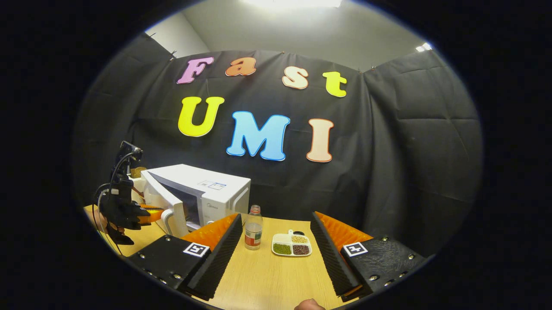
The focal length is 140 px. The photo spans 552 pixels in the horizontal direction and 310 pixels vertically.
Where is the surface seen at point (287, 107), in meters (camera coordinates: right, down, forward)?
(0.064, -0.337, 0.764)

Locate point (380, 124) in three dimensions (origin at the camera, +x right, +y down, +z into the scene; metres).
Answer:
(0.580, -0.213, 0.595)

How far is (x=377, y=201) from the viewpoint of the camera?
1.727 feet

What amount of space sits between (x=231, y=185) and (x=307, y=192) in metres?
0.465

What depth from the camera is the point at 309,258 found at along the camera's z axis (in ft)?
1.209

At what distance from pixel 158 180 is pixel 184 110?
0.626 metres

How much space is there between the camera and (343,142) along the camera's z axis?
29.44 inches

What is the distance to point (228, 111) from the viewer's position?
0.762 m

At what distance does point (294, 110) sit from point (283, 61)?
1.563 ft

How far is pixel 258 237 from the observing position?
39.5 cm

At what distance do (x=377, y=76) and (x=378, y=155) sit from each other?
2.031ft

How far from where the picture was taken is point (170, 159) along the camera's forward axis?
75.3 cm

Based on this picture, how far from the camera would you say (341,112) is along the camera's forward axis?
0.751 metres

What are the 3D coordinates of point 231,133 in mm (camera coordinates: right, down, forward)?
(-262, -162, 766)

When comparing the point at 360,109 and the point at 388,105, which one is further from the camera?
the point at 360,109

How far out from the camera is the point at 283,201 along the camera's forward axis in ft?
2.535

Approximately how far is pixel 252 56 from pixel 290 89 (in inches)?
18.44

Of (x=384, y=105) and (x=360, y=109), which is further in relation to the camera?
(x=360, y=109)

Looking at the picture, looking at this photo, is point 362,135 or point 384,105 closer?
point 384,105

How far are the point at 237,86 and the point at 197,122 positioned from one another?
1.215 feet

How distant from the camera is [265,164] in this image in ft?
2.535
